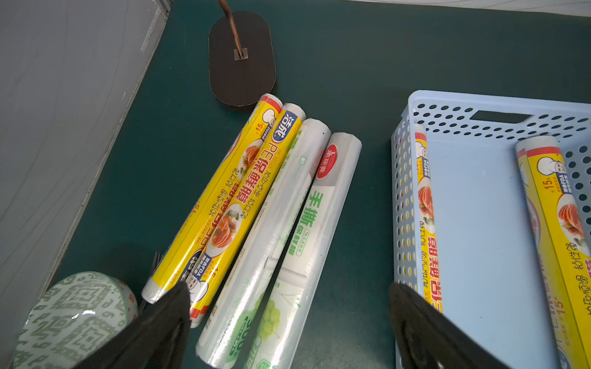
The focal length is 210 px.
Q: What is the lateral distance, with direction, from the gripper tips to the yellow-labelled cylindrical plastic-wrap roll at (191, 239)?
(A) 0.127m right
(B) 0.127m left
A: (B)
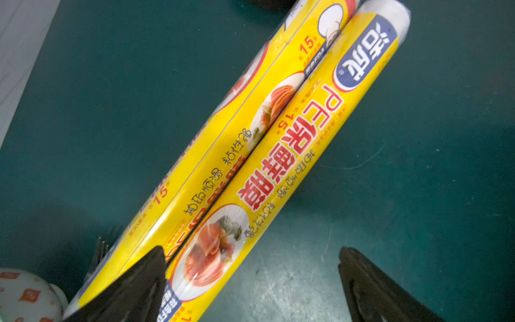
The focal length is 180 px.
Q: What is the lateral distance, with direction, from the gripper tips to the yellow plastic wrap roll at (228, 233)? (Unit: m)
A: 0.017m left
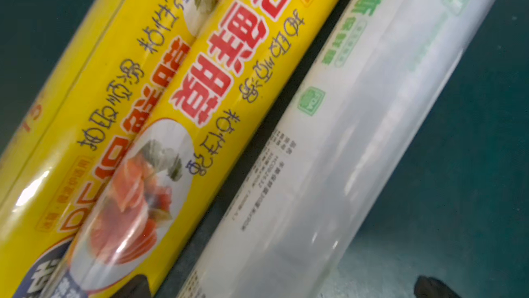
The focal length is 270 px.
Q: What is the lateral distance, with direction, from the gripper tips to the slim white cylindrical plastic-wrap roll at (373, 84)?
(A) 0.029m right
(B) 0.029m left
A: (A)
